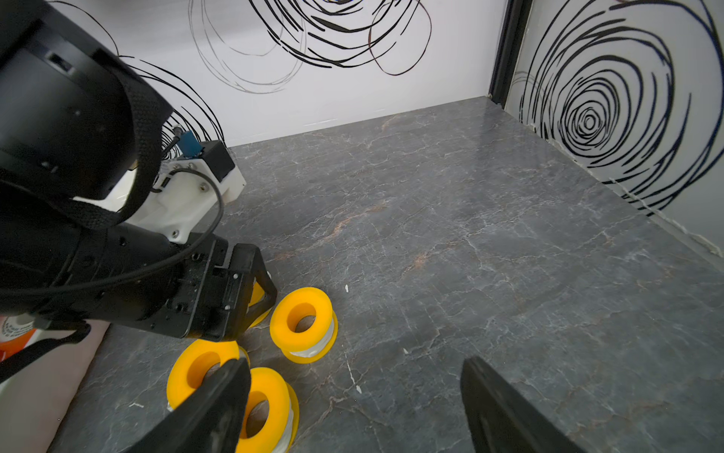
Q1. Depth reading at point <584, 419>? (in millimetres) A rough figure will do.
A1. 174 mm

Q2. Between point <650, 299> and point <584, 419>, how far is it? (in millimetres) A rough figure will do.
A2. 127 mm

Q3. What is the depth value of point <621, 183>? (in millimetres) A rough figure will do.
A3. 354 mm

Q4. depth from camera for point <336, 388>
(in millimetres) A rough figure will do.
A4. 208 mm

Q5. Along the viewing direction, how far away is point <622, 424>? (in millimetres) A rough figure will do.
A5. 170 mm

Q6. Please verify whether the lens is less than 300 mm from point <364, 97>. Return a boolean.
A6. False

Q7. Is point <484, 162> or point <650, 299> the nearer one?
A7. Point <650, 299>

